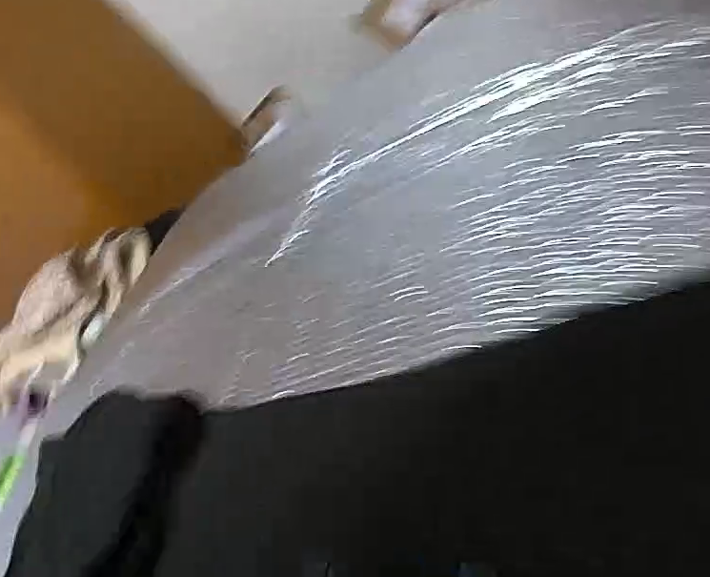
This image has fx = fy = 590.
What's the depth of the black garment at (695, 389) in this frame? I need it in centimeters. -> Estimated at 10.9 cm.
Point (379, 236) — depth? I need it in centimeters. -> The depth is 27.0 cm.
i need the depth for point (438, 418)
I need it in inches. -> Around 6.2 in.
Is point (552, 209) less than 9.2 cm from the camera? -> No.
